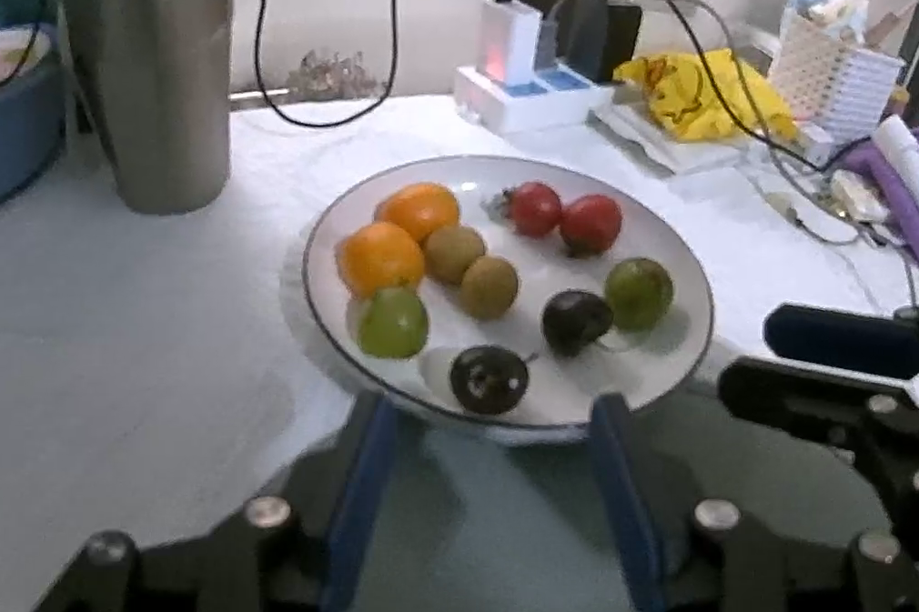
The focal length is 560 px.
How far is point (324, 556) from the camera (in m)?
0.073
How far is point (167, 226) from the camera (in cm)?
26.7
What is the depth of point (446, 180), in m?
0.295
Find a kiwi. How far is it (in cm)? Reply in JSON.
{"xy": [452, 246], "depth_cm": 24.4}
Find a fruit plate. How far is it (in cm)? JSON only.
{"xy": [644, 366], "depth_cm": 22.7}
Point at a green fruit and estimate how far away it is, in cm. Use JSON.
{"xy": [639, 287], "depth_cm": 23.5}
